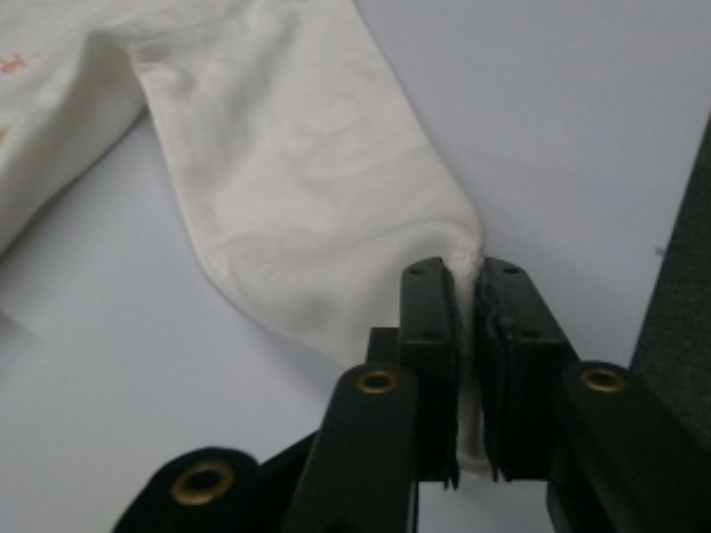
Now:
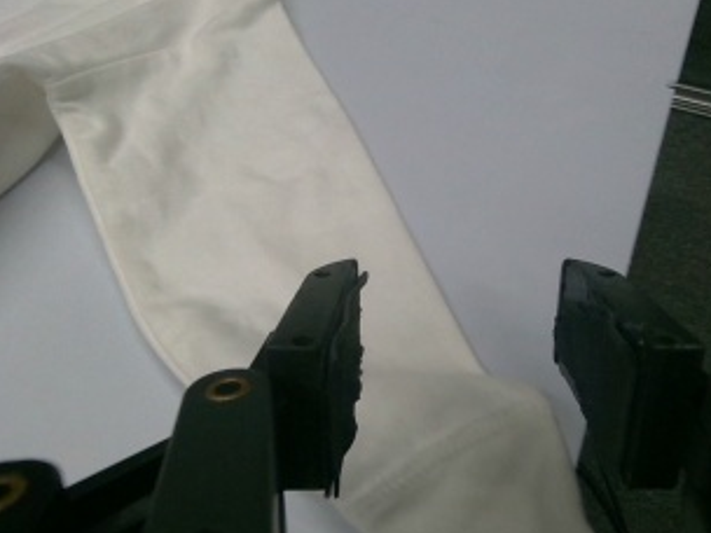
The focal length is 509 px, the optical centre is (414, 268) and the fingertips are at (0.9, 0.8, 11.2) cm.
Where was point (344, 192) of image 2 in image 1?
[386, 141]
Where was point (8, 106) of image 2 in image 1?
[100, 69]
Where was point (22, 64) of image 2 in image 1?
[108, 31]
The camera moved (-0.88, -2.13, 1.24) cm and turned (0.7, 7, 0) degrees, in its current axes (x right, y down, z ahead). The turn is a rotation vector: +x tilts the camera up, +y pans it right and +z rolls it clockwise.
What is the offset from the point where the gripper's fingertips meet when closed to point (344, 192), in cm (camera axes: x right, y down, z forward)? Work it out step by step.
Match in image 1: (386, 141)
Lens distortion: small
Corrected for the turn = (386, 141) rotated by (-0.7, -7, 0) degrees = (323, 146)
Shift in y = 146 − 192 = -46 px
Pixels from centre = 146 − 268 = -122 px
Depth = (focal length × move down − pixels from centre × move ahead) / shift = (509 × (-2.13) − (-122) × 1.24) / (-46) = (-1084.17 − (-151.28)) / (-46) = -932.89 / (-46) = 20.3 cm
Right of the camera = (x − centre x) × depth / focal length = (344 − 414) × 20.3 / 509 = -2.8 cm
Down from the camera = (y − centre y) × depth / focal length = (192 − 268) × 20.3 / 509 = -3.0 cm
From the fingertips = (right, down, depth) − fingertips = (-2.8, -3.0, 20.3) − (0.9, 0.8, 11.2) = (-3.7, -3.8, 9.1) cm
Between the fingers? no
